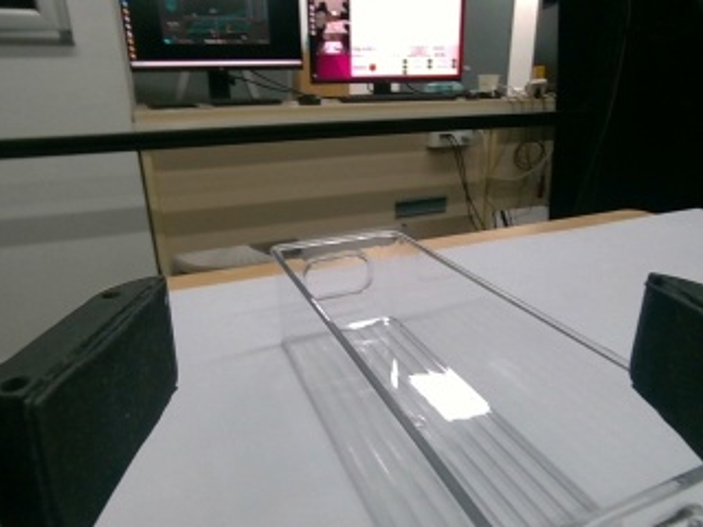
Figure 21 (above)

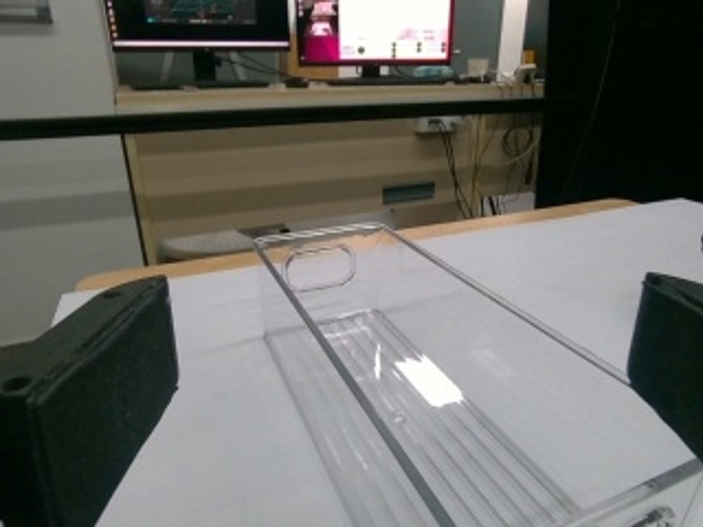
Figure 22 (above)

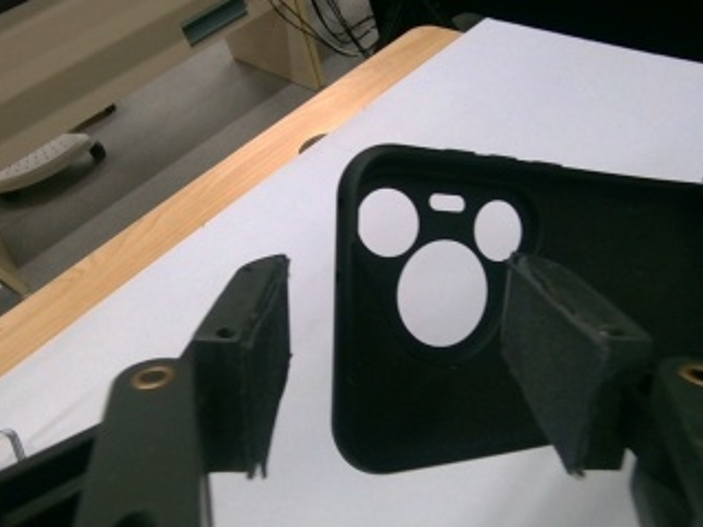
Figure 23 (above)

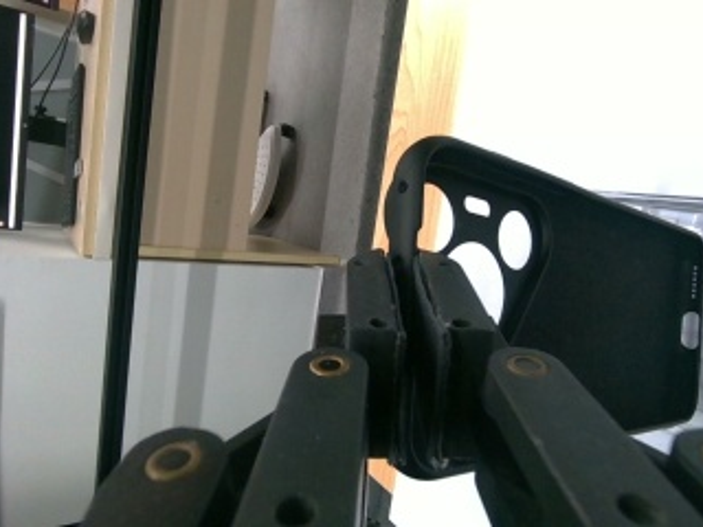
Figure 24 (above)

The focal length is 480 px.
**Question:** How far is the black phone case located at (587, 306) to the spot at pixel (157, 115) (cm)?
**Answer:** 122.3

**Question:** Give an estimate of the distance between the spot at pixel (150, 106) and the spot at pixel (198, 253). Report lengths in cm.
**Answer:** 49.5

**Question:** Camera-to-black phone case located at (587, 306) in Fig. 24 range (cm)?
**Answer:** 15.3

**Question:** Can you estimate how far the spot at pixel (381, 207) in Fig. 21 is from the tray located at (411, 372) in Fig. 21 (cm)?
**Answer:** 138.8

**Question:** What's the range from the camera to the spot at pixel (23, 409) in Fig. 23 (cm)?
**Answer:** 33.8

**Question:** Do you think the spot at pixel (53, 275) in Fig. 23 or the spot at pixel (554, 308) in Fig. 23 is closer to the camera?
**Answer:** spot at pixel (554, 308) in Fig. 23

